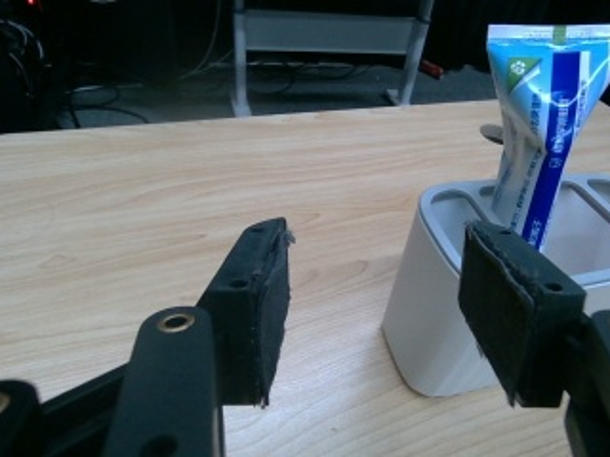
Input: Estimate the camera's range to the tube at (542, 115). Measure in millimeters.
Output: Looks like 173 millimeters.
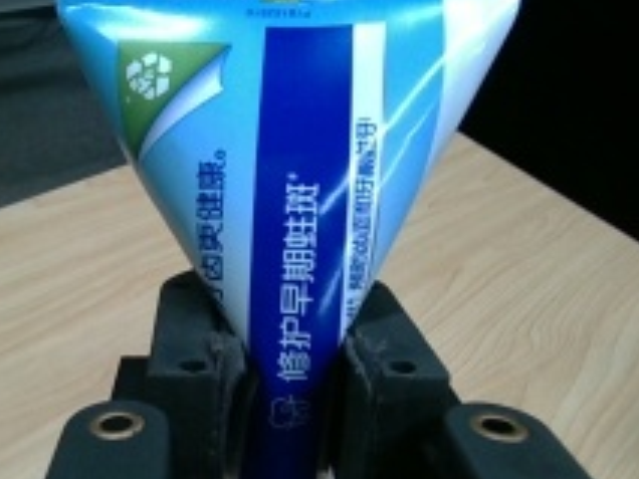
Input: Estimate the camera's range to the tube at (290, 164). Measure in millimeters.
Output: Looks like 82 millimeters.
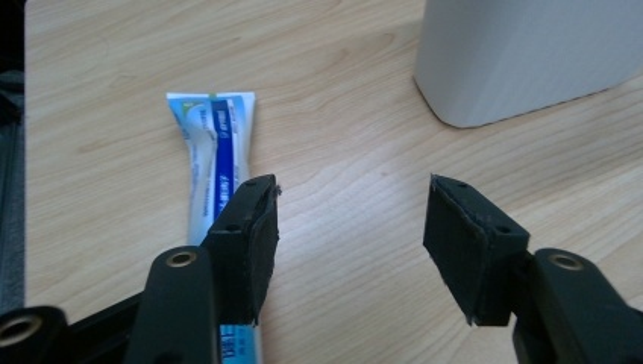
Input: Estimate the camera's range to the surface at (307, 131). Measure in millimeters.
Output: Looks like 231 millimeters.
